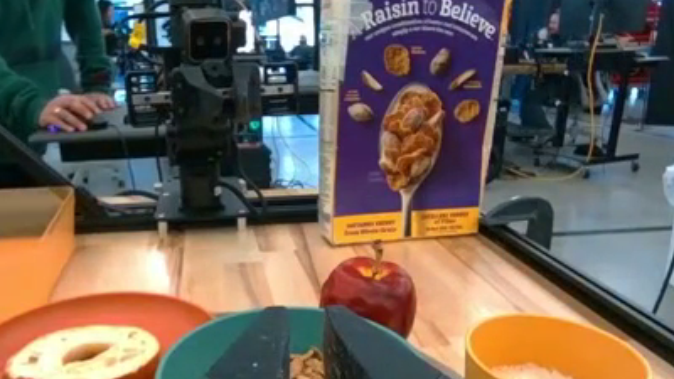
**Please report the distance between the lens and the spot at pixel (100, 218).**
71.0 cm

**How far off is the spot at pixel (66, 260) from the spot at pixel (523, 98)?**
519.1 cm

**how far away is the spot at pixel (625, 347) from the camera in this shot**
27.9 cm

